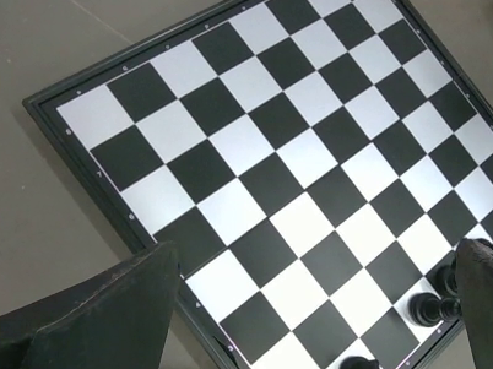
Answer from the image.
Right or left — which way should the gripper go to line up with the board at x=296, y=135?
left

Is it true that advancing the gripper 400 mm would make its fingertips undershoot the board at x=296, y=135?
No

